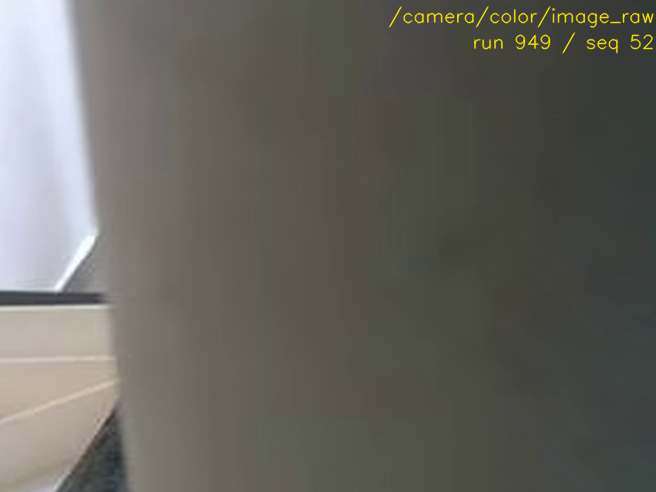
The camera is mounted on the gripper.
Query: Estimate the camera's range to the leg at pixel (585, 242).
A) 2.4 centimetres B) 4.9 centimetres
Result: B)
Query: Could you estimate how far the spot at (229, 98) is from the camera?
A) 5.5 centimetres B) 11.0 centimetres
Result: A)
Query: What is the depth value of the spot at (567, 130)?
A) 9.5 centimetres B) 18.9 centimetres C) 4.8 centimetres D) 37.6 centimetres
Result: C)
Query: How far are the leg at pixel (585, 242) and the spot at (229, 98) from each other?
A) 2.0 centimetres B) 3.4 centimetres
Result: A)
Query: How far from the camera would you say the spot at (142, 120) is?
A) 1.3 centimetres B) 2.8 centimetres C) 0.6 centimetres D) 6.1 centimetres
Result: D)
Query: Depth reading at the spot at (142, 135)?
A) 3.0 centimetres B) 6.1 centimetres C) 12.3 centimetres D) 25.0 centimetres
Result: B)
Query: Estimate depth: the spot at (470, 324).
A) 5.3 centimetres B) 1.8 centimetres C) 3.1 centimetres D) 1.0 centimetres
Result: A)
